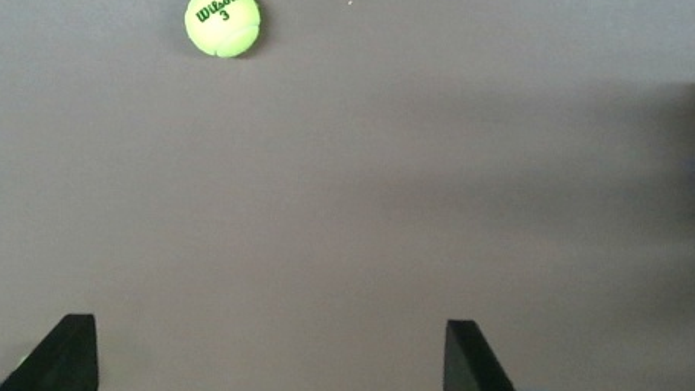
can u tell if the ball at (223, 11) is left or right of gripper
Tell me briefly. -> That's left.
I'm the arm. In my wrist camera, how far is the ball at (223, 11) above or below where I'm pointing? Tell me briefly. -> 5.3 inches up in the wrist view.
After going 30 inches forward, am I still short of the ball at (223, 11)? Reply YES or NO. -> NO
